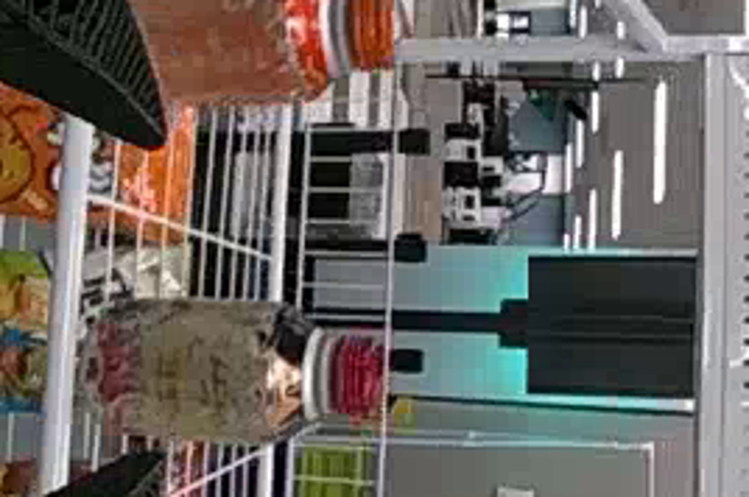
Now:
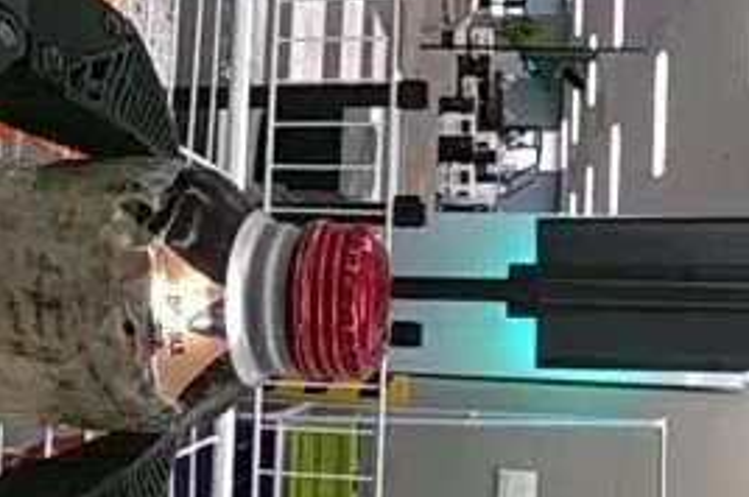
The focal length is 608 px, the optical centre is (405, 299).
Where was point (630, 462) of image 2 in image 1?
[620, 482]
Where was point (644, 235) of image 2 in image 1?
[626, 274]
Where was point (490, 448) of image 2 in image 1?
[489, 468]
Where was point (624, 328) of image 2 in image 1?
[606, 358]
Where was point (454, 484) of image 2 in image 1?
out of view
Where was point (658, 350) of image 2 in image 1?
[637, 379]
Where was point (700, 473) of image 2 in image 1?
[686, 494]
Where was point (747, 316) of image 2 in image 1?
hidden
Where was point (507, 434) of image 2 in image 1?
[504, 454]
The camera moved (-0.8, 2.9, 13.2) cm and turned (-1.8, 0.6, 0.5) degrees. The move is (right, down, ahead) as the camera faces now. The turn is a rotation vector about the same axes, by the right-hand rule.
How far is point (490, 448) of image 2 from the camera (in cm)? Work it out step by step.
Match in image 1: (489, 468)
Lens distortion: small
With the camera's turn undone = (489, 468) rotated by (1.8, -0.6, -0.5) degrees = (483, 447)
Parallax in x = 483 − 490 = -7 px, too small to triangulate
Estimated depth ≈ 192.7 cm
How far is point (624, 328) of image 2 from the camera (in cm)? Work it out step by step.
Match in image 1: (606, 358)
Lens distortion: small
With the camera's turn undone = (606, 358) rotated by (1.8, -0.6, -0.5) degrees = (599, 337)
Parallax in x = 599 − 624 = -25 px
Pixels from centre = 599 − 405 = 194 px
Depth = (focal length × move right − pixels from centre × move ahead) ÷ parallax = (608 × (-0.8) − 194 × 13.2) ÷ (-25) = (-486.4 − 2560.8) ÷ (-25) = -3047.2 ÷ (-25) = 121.9 cm
